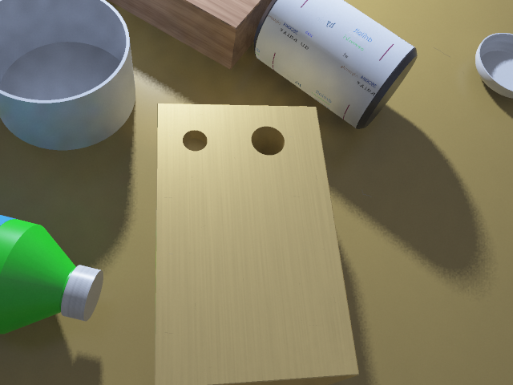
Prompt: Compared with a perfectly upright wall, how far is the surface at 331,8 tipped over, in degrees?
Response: 90

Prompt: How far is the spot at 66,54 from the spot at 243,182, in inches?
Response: 7.9

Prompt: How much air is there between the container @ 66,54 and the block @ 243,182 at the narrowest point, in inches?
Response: 1.4

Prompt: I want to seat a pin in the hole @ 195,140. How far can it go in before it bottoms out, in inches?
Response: 0.4

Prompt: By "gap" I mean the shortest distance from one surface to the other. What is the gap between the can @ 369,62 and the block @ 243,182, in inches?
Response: 1.2

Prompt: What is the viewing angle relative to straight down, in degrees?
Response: 28

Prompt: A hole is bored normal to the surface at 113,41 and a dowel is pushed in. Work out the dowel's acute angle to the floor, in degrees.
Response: 0

